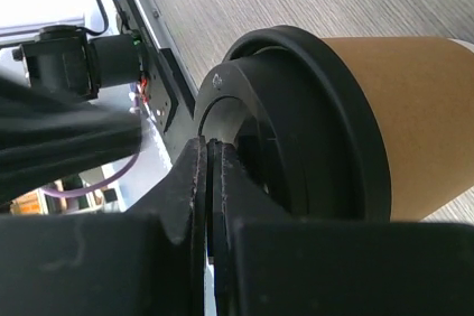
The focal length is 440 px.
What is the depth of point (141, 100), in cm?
59.0
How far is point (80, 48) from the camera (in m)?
0.49
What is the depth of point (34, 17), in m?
0.84
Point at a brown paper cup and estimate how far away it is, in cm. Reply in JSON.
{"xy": [443, 100], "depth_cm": 13.7}
